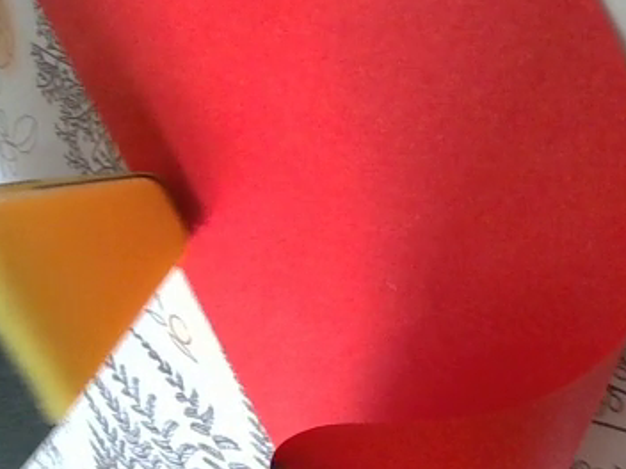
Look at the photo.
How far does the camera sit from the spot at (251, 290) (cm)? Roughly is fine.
12
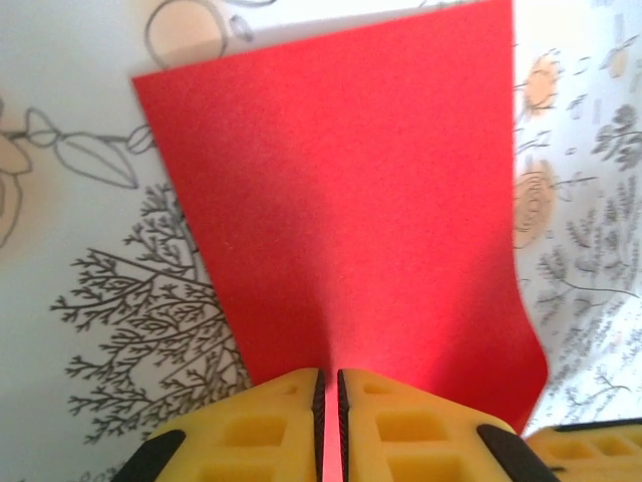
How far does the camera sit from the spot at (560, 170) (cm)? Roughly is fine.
14
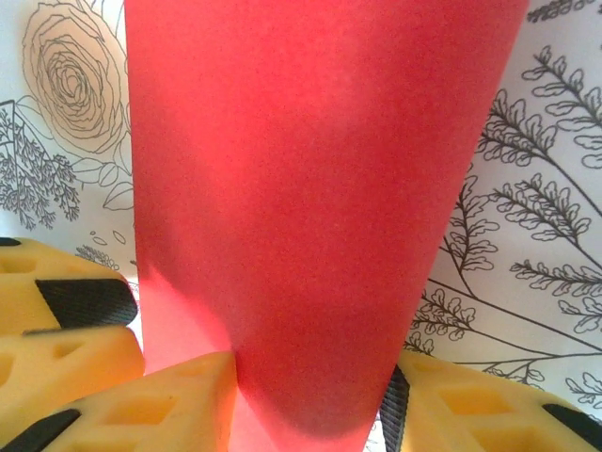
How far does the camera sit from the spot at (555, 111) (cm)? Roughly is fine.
6
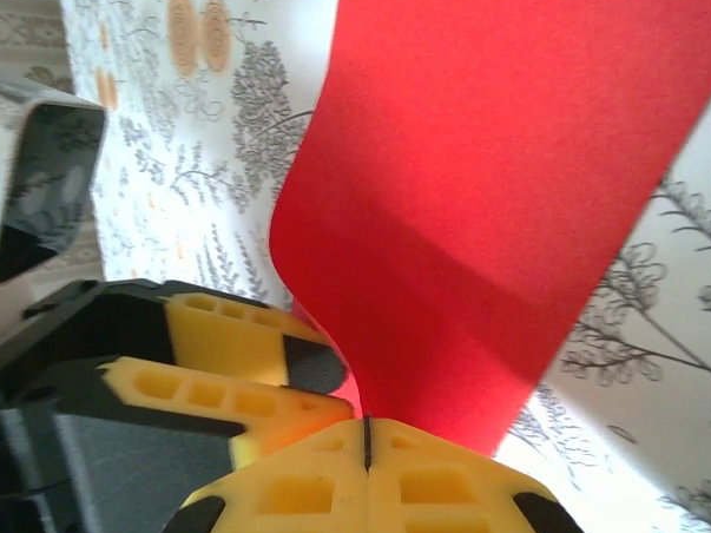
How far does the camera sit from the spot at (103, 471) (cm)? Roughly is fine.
9
